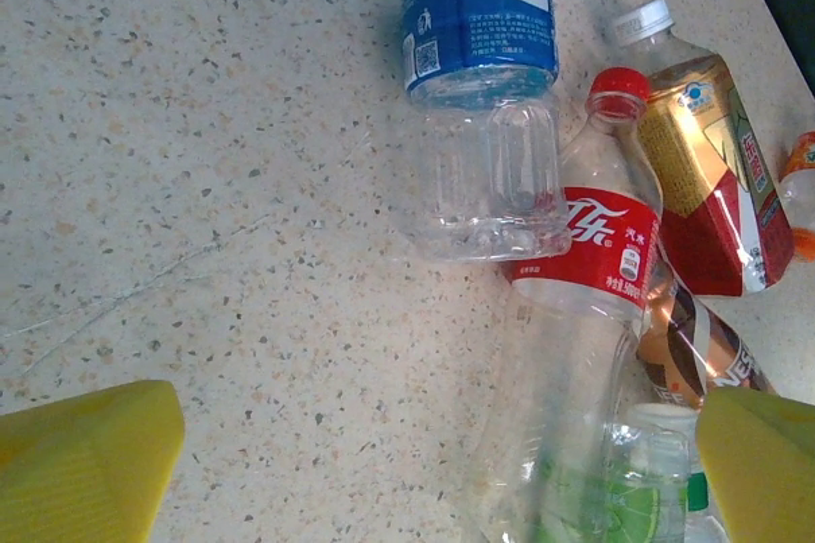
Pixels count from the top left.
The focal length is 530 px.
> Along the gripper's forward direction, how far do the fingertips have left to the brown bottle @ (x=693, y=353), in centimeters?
15.7 centimeters.
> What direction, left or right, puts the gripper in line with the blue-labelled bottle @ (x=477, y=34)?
Right.
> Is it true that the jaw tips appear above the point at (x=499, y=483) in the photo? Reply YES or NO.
YES.
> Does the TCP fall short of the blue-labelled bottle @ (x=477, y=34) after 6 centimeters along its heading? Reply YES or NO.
YES.
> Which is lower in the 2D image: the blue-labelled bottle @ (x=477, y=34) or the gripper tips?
The gripper tips.
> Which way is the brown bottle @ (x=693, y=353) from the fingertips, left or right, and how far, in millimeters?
Right 140 millimeters.
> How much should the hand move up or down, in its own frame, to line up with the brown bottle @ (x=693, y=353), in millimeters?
Down 124 millimeters.
